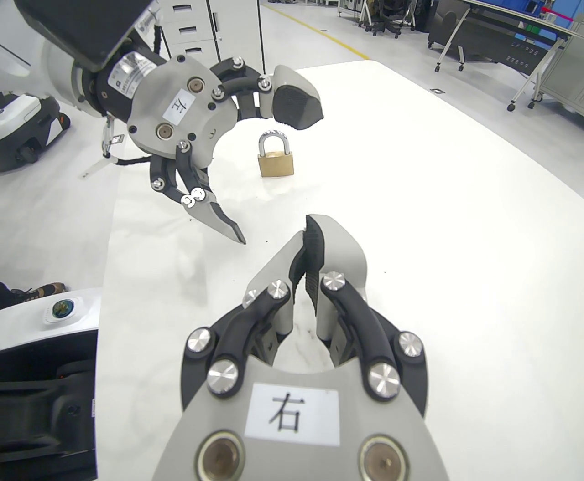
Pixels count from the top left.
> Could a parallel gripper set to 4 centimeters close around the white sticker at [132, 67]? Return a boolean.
true
